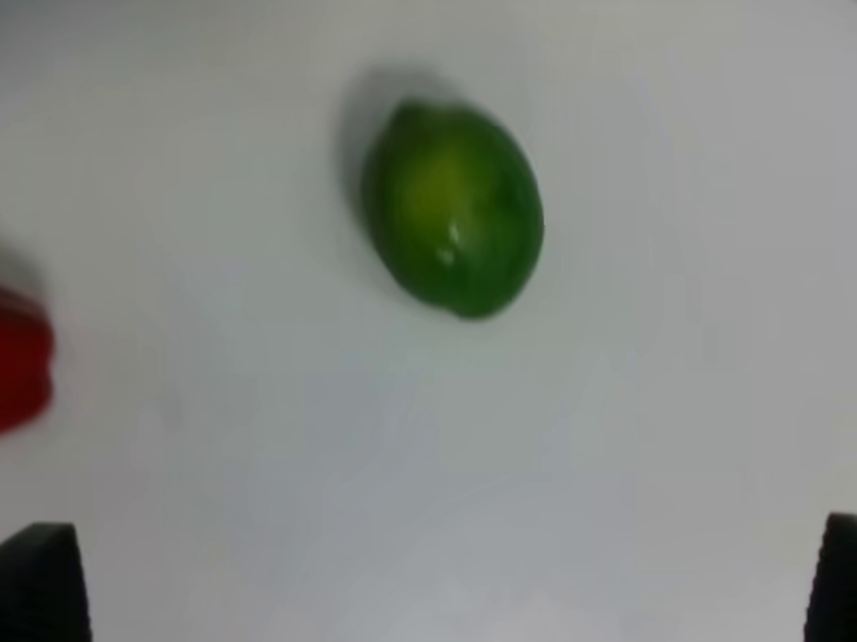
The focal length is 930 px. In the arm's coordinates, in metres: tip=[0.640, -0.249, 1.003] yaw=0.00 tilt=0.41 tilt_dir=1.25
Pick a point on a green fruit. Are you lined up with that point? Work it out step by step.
Green fruit: pixel (452, 205)
Where the gripper would land: (357, 427)
Error right in the image: about 0.029 m
Error up in the image: about 0.082 m
Image right, in the arm's axes = (cos(yaw), sin(yaw)) = (cos(0.00), sin(0.00)) = (1.000, 0.000)
Image up, in the arm's axes = (-sin(yaw), cos(yaw)) = (0.000, 1.000)
Move = error right * image right + error up * image up = 0.029 * (1.000, 0.000) + 0.082 * (0.000, 1.000) = (0.029, 0.082) m
New position = tip + move = (0.640, -0.249) + (0.029, 0.082) = (0.669, -0.167) m
Length of the move = sqrt(0.029^2 + 0.082^2) = 0.087 m
Lined up (within 0.02 m)? 0.087 >= 0.02, so no
